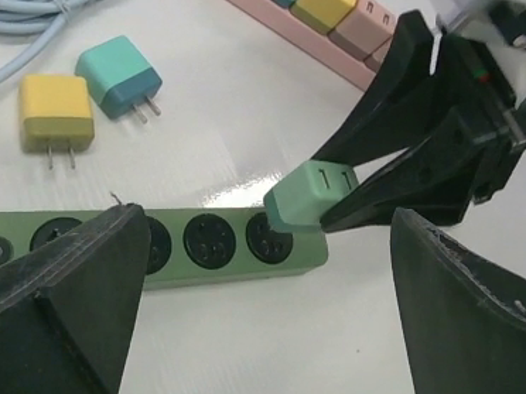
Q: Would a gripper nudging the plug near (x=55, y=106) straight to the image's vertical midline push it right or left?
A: right
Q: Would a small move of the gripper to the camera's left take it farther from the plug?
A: no
